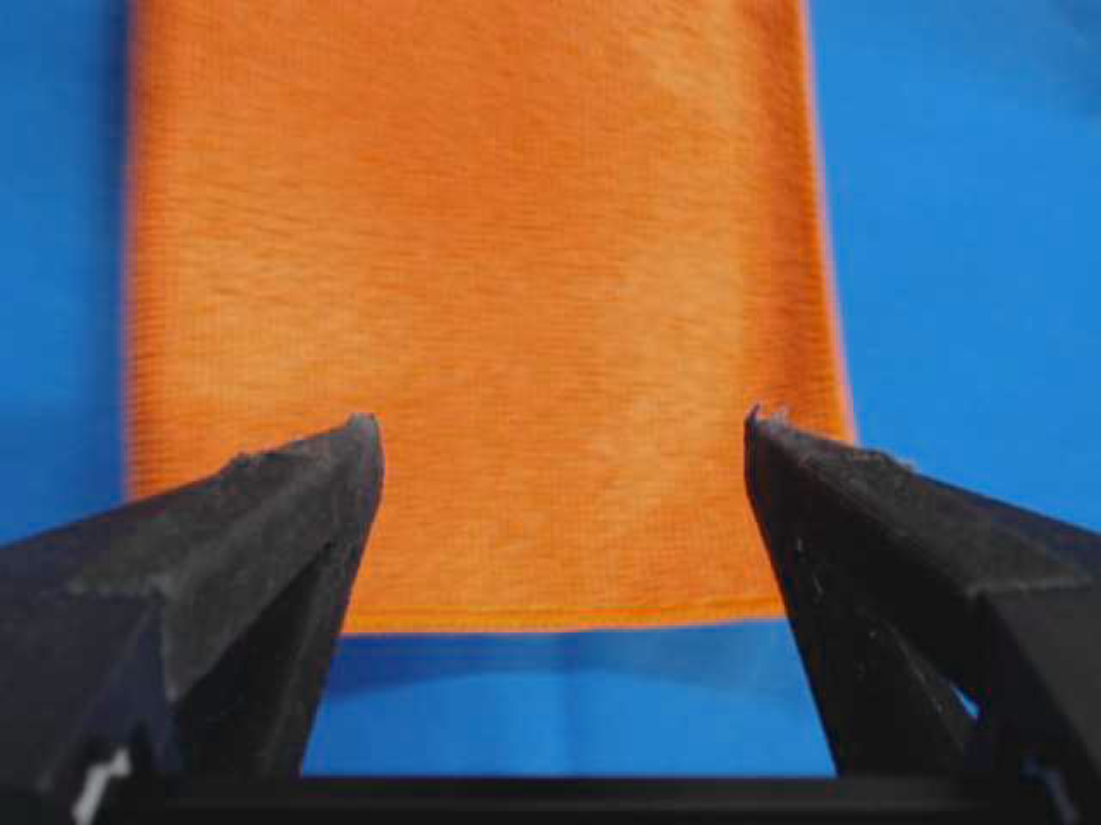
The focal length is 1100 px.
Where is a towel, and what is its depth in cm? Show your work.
Location: (484, 293)
Edges: (129, 316), (831, 316)
Size in pixels = 831 − 129 = 702 px
Physical size ≈ 15.5 cm
Distance from the camera = focal length × physical size / size in pixels = 1100 × 15.5 / 702 = 24.3 cm
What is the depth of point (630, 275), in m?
0.245
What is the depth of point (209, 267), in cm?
21.9
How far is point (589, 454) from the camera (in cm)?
23.5
